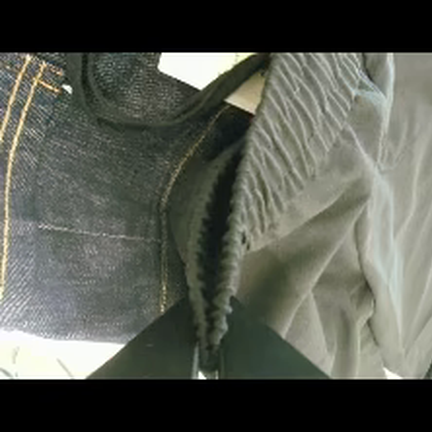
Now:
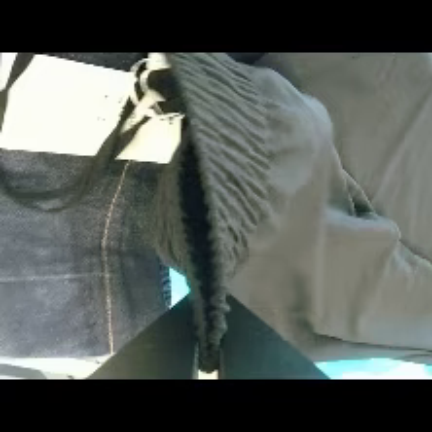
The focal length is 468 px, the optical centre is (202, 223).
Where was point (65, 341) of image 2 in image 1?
[109, 320]
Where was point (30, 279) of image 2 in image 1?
[80, 233]
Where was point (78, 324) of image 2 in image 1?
[126, 299]
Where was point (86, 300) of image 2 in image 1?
[138, 271]
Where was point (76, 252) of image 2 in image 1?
[133, 207]
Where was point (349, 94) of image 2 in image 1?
[417, 86]
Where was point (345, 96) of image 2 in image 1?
[414, 87]
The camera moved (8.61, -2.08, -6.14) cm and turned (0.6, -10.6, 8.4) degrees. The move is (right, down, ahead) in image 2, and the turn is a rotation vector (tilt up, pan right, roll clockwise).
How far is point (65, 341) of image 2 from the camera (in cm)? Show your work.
In image 1: (109, 320)
Lens distortion: small
Without the rotation = (109, 320) rotated by (-0.6, 10.6, -8.4) degrees = (212, 330)
Disparity in x = 212 - 65 = 147 px
Pixels from centre = 212 - 202 = 10 px
Depth = (focal length * move right - pixels from centre * move ahead) / disparity = (468 * 8.61 - 10 * (-6.14)) / 147 = (4029.48 - (-61.4)) / 147 = 4090.88 / 147 = 27.8 cm
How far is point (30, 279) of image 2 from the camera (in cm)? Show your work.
In image 1: (80, 233)
Lens distortion: small
Without the rotation = (80, 233) rotated by (-0.6, 10.6, -8.4) degrees = (172, 249)
Disparity in x = 172 - 30 = 142 px
Pixels from centre = 172 - 202 = -30 px
Depth = (focal length * move right - pixels from centre * move ahead) / disparity = (468 * 8.61 - (-30) * (-6.14)) / 142 = (4029.48 - 184.2) / 142 = 3845.28 / 142 = 27.1 cm
